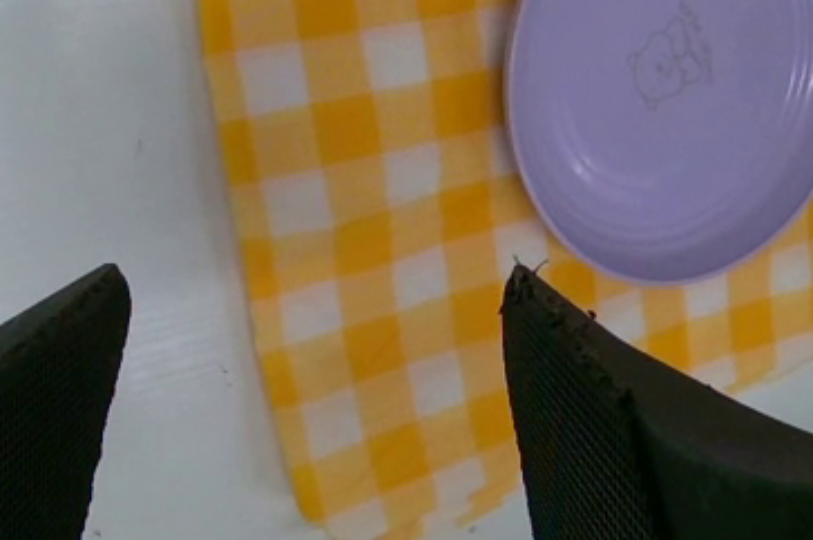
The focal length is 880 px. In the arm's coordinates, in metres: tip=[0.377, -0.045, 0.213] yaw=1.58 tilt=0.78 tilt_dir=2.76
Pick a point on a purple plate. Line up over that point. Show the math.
Purple plate: pixel (689, 41)
Spot straight below the gripper: (145, 140)
Gap right in the picture ~ 0.249 m
Gap up in the picture ~ 0.038 m
Picture right, in the arm's axes = (cos(yaw), sin(yaw)) = (cos(1.58), sin(1.58)) = (-0.009, 1.000)
Picture up, in the arm's axes = (-sin(yaw), cos(yaw)) = (-1.000, -0.009)
Move = gap right * picture right + gap up * picture up = 0.249 * (-0.009, 1.000) + 0.038 * (-1.000, -0.009) = (-0.040, 0.249) m
Target = tip + move = (0.377, -0.045) + (-0.040, 0.249) = (0.337, 0.204) m
Distance to move = sqrt((-0.040)**2 + 0.249**2) = 0.252 m
Lined up to begin with (within 0.02 m)? 0.252 >= 0.02, so no
